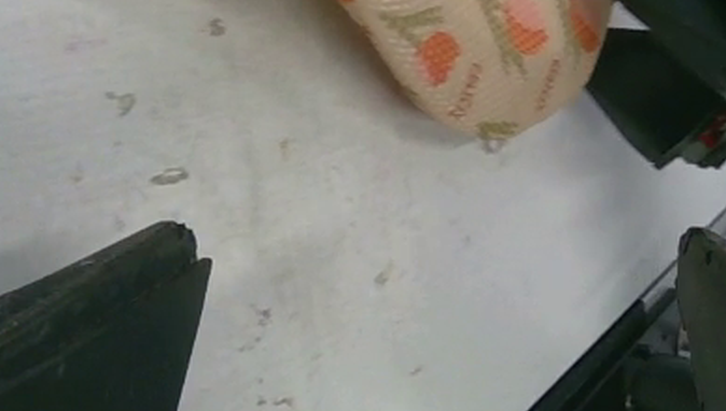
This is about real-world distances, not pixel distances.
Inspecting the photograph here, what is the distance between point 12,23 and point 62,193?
4.1 cm

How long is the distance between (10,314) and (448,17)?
0.559ft

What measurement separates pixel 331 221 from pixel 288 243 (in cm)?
2.0

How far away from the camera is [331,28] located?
0.881ft

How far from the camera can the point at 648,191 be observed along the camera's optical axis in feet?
1.572

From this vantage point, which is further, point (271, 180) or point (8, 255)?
point (271, 180)

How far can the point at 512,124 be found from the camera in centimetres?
29.4

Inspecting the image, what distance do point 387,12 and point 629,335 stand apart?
0.305 m

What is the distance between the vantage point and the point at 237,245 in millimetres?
243

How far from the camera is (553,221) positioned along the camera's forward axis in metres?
0.388

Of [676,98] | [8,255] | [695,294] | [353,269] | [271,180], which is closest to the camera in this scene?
[695,294]

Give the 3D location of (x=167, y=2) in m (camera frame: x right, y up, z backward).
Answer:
(-0.052, 0.055, -0.221)

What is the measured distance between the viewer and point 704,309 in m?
0.127

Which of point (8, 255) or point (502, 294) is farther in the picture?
point (502, 294)

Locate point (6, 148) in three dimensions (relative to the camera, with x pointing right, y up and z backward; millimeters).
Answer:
(-80, 13, -193)

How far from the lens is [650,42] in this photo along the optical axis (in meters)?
0.359

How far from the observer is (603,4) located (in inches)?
12.77

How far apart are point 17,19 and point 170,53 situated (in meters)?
0.041

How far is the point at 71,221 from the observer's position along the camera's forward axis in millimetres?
205

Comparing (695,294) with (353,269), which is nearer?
(695,294)

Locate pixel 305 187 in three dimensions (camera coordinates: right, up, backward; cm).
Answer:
(-1.8, 0.6, -26.3)

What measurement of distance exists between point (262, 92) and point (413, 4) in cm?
5.4

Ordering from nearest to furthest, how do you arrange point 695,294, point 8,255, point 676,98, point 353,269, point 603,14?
point 695,294, point 8,255, point 353,269, point 603,14, point 676,98
